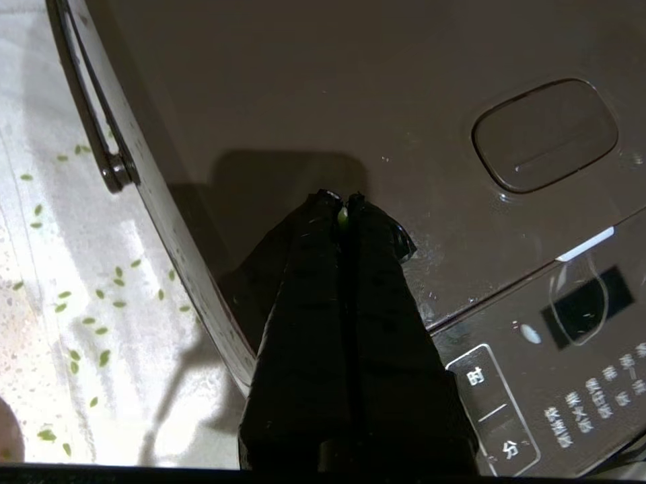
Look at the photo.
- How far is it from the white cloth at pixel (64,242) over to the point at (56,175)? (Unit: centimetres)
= 6
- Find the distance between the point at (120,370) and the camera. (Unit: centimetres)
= 30
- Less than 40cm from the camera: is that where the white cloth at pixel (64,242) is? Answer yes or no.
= Yes.
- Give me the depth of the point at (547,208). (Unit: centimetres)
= 18
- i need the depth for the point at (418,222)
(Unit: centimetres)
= 17
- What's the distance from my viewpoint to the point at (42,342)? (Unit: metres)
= 0.30
